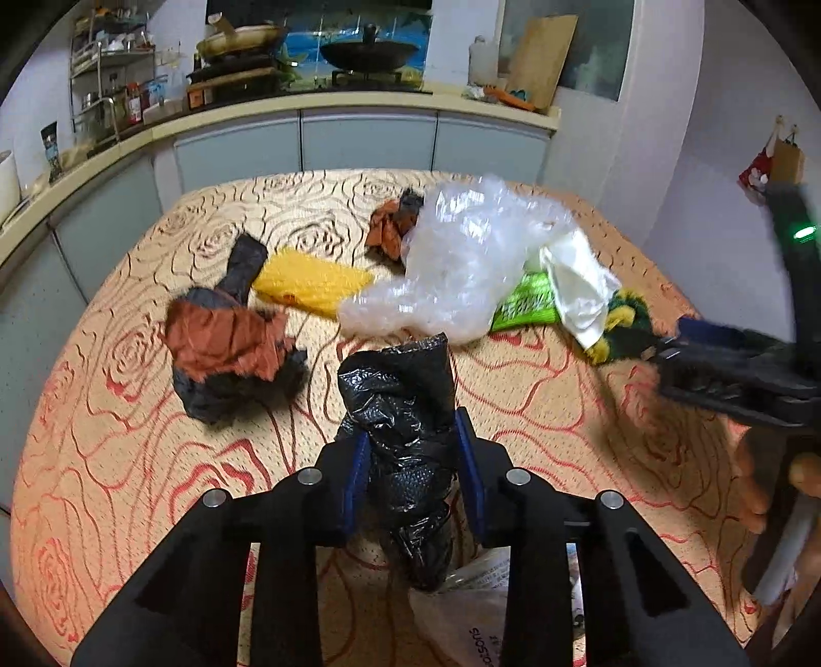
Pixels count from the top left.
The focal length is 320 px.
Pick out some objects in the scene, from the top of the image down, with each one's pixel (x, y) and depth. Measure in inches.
- gas stove: [340, 80]; 29.9 in
- crumpled brown black paper: [391, 221]; 8.4 in
- clear plastic bag: [471, 246]; 5.5 in
- yellow cloth: [291, 277]; 7.7 in
- white crumpled wrapper: [584, 289]; 6.9 in
- green plastic packet: [532, 301]; 7.6 in
- crumpled brown black paper: [227, 354]; 3.9 in

